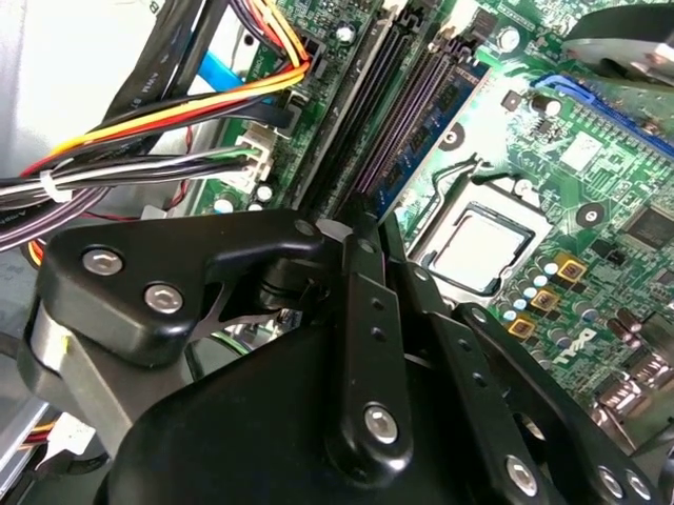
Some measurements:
Along the optical axis, what's the offset from the spot at (261, 136) to the spot at (554, 358)? (in cm) Return JSON.

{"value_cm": 7.1}

distance camera the spot at (558, 401)
(in cm) Return JSON.

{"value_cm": 9.9}

what depth is the spot at (367, 242) at
(in cm) Return JSON.

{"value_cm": 12.8}

Could you estimate how far the spot at (27, 208) is from the camera? (in cm) Return JSON.

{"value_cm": 12.2}

Is the spot at (580, 199) more in the foreground than the spot at (35, 370)? Return JSON.

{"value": false}

Distance between the spot at (367, 242) and the spot at (27, 208) please
(in cm) Return JSON.

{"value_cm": 10.2}

